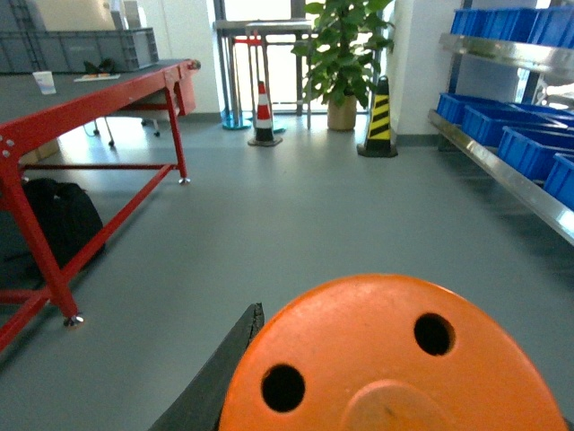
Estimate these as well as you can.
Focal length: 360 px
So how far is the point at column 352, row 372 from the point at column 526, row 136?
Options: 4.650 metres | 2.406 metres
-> 2.406 metres
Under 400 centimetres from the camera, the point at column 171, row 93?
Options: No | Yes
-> Yes
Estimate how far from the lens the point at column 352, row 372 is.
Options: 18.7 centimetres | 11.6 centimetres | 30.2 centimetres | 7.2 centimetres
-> 7.2 centimetres
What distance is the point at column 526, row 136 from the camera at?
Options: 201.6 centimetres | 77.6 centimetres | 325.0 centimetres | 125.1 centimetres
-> 201.6 centimetres
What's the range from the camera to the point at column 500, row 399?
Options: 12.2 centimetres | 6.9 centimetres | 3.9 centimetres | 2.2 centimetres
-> 6.9 centimetres
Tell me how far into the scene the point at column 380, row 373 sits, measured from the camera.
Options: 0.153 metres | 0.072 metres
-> 0.072 metres
